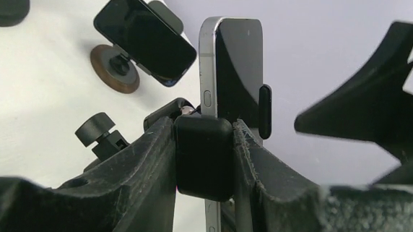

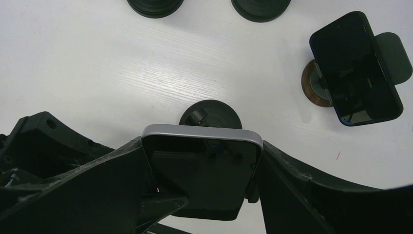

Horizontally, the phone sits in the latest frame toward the right.
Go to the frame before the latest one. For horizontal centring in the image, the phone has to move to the right.
